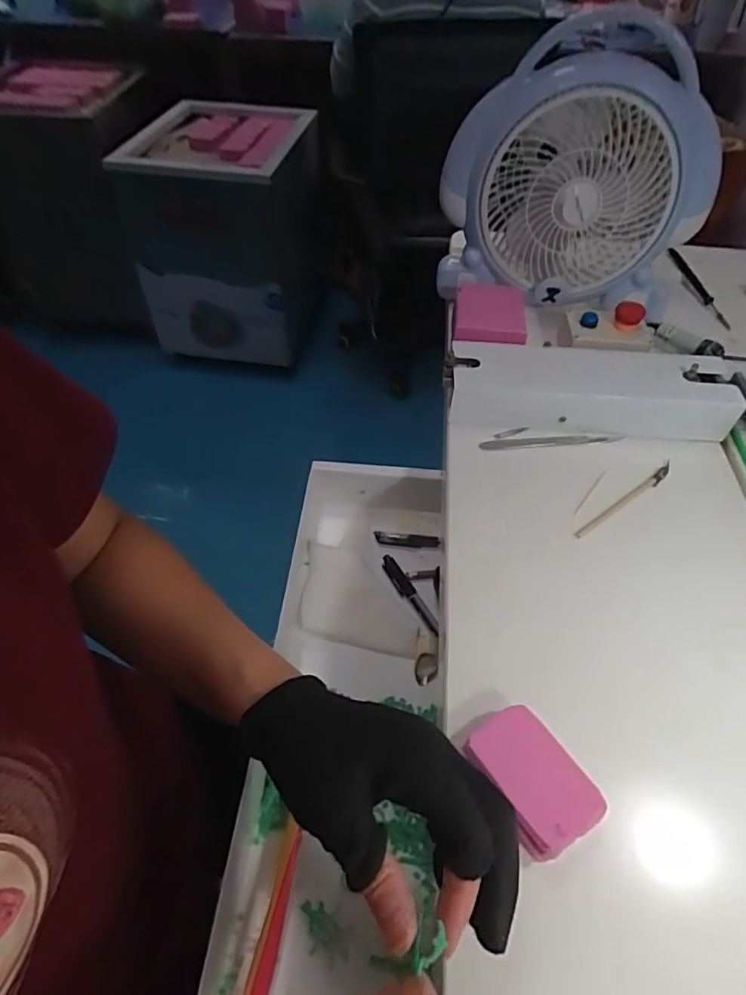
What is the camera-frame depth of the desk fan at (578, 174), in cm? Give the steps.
Edge pixels: (607, 5), (605, 308)
True size across the line of sight: about 31.4 cm
Size in pixels = sqrt((607 - 605)^2 + (308 - 5)^2) = 303 px
Focal length: about 550 px
Distance from the camera = focal length * true size / size in pixels = 550 * 31.4 / 303 = 57.0 cm
